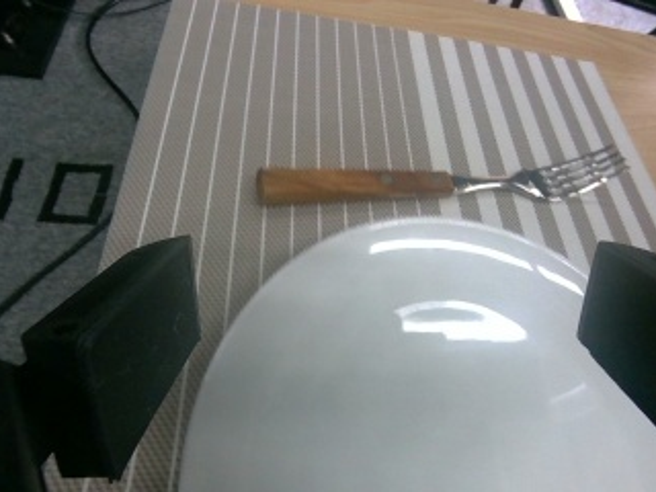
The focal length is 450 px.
As for the spot at pixel column 534, row 247 and the spot at pixel column 359, row 46, the farther away is the spot at pixel column 359, row 46.
From the lens, the spot at pixel column 119, row 279 is about 7.6 cm away.
The spot at pixel column 384, row 300 has a depth from the camera of 18.7 cm.
From where the picture was taken, the spot at pixel column 497, row 324 is about 19.3 cm away.
A straight line from the spot at pixel column 454, row 44 to the spot at pixel column 119, row 279 would be 30.0 cm long.
